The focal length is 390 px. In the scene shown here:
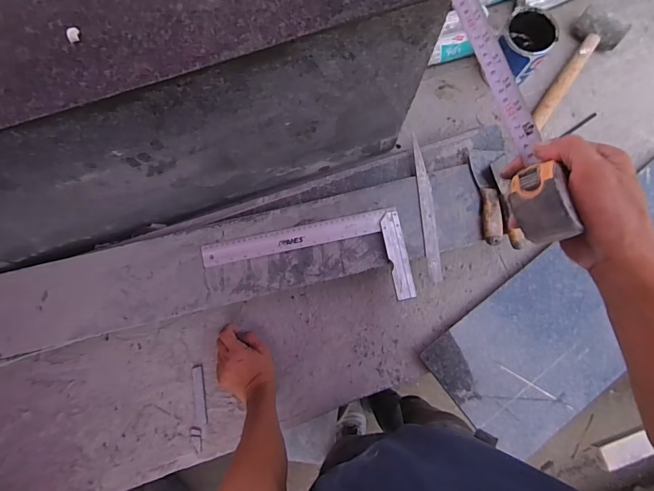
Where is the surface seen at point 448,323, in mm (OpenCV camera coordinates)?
(240, 154, 762)

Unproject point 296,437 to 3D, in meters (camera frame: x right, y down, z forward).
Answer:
(-0.087, 0.558, 1.122)

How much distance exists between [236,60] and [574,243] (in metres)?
0.372

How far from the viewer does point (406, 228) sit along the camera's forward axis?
716mm

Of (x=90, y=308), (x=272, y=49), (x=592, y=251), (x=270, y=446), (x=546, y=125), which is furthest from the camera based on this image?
(x=546, y=125)

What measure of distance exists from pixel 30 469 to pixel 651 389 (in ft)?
3.199

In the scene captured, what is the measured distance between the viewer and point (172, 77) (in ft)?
1.274

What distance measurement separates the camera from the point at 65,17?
1.307 ft

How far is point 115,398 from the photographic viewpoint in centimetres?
74.5

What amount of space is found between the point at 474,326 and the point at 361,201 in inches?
12.76

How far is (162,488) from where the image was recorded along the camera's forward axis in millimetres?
1314

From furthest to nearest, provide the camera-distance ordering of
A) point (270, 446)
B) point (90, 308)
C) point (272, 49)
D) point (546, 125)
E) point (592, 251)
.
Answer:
point (546, 125) > point (90, 308) > point (270, 446) > point (272, 49) > point (592, 251)

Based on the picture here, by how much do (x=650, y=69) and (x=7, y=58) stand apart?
1181 mm

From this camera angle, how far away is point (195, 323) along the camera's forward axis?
29.89 inches

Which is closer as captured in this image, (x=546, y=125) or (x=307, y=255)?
(x=307, y=255)

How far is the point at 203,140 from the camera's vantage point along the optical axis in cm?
52.3

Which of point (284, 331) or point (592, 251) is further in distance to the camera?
point (284, 331)

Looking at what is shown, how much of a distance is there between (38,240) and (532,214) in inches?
29.62

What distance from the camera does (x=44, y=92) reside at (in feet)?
1.259

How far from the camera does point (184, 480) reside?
134.0cm

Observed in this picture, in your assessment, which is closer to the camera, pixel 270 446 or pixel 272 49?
pixel 272 49

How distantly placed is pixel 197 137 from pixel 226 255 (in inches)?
9.71

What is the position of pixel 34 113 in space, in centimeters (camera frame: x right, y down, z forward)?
(-28.8, -13.0, 38.0)
